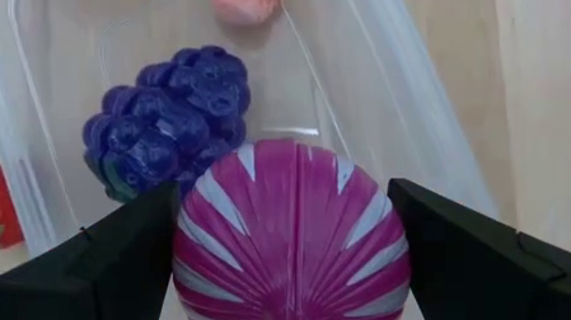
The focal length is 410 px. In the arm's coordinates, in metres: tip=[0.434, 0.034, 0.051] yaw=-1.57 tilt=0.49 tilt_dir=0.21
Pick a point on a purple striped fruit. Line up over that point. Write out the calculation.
Purple striped fruit: at (289, 245)
Where the gripper would land: (283, 196)
Offset right in the picture: about 0.001 m
Offset up in the picture: about -0.008 m
Picture right, in the arm's axes = (cos(yaw), sin(yaw)) = (cos(-1.57), sin(-1.57)) = (0.001, -1.000)
Picture up, in the arm's axes = (-sin(yaw), cos(yaw)) = (1.000, 0.001)
Move = offset right * picture right + offset up * picture up = 0.001 * (0.001, -1.000) + (-0.008) * (1.000, 0.001) = (-0.008, -0.001) m
Target = tip + move = (0.434, 0.034) + (-0.008, -0.001) = (0.426, 0.033) m
Distance to move = sqrt((-0.008)^2 + (-0.001)^2) = 0.008 m
Lined up to begin with (within 0.02 m)? 0.008 < 0.02, so yes
